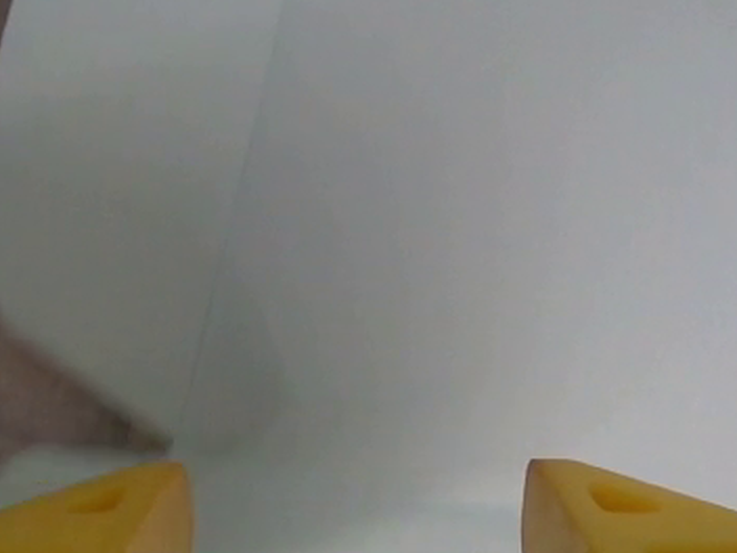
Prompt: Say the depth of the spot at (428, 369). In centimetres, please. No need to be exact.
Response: 14 cm

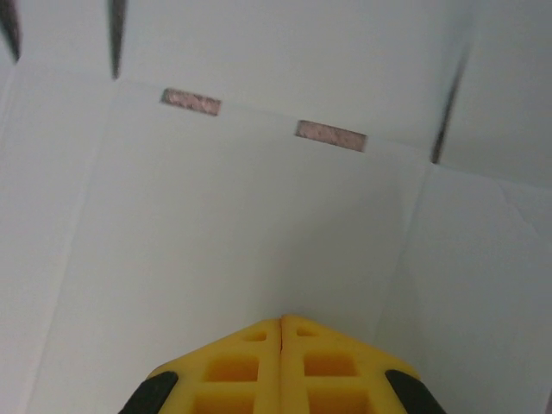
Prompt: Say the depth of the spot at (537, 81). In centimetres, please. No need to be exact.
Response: 9 cm

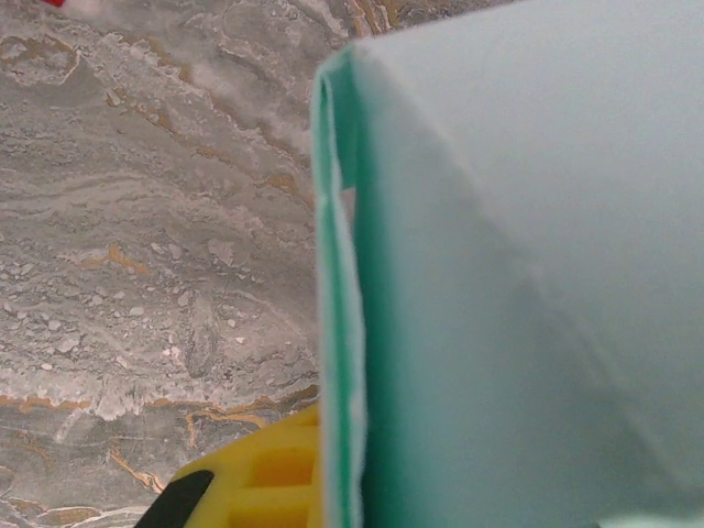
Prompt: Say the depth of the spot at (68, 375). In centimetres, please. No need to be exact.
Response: 14 cm

